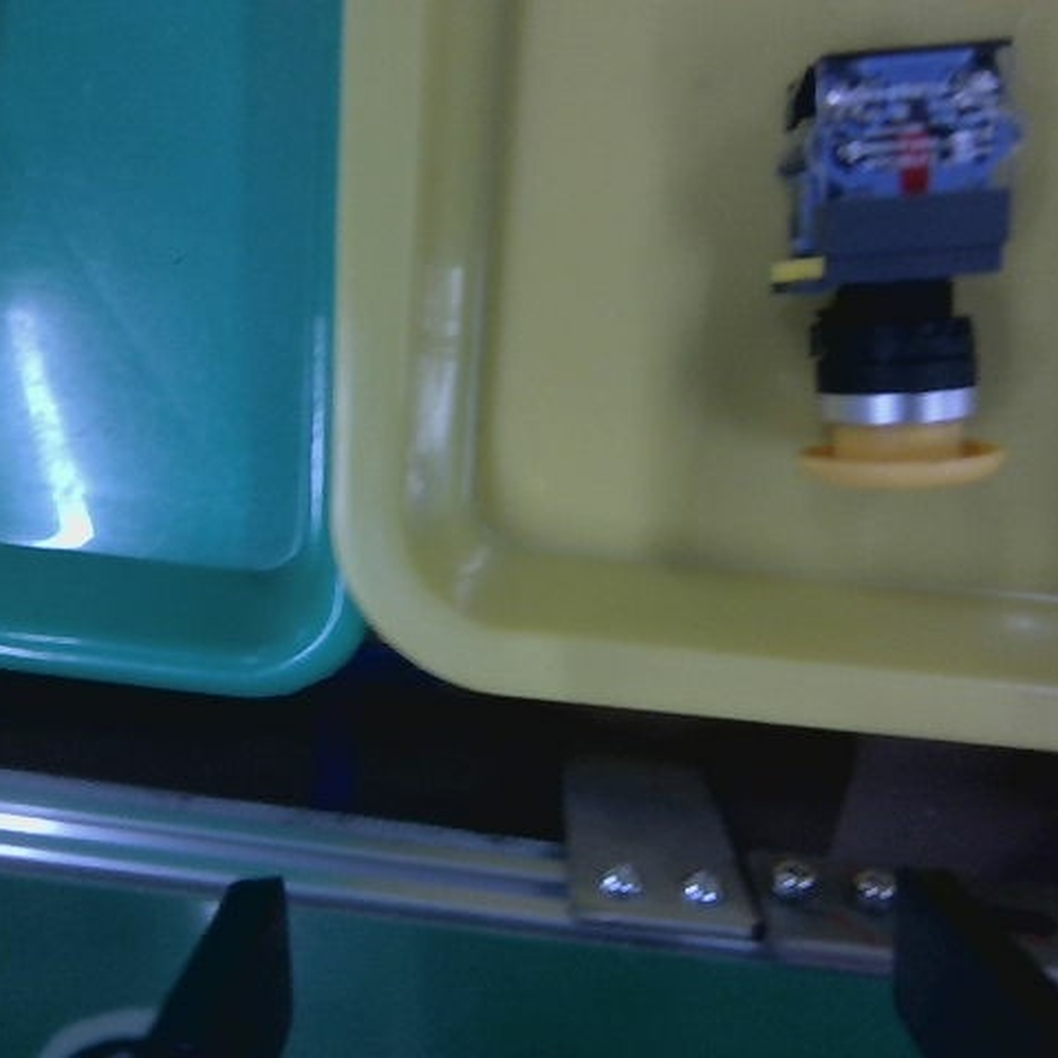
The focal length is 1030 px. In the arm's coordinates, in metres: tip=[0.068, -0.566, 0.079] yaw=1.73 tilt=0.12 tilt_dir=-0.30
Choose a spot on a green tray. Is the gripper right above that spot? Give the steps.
Green tray: at (71, 340)
Where the gripper would land: (577, 698)
Error right in the picture ≈ -0.108 m
Error up in the picture ≈ 0.086 m
Picture right, in the arm's axes = (cos(yaw), sin(yaw)) = (cos(1.73), sin(1.73)) = (-0.159, 0.987)
Picture up, in the arm's axes = (-sin(yaw), cos(yaw)) = (-0.987, -0.159)
Move = error right · picture right + error up · picture up = -0.108 · (-0.159, 0.987) + 0.086 · (-0.987, -0.159) = (-0.068, -0.120) m
Target = tip + move = (0.068, -0.566) + (-0.068, -0.120) = (0.000, -0.686) m
Distance to move = √((-0.068)² + (-0.120)²) = 0.138 m
Lined up (within 0.02 m)? 0.138 ≥ 0.02, so no
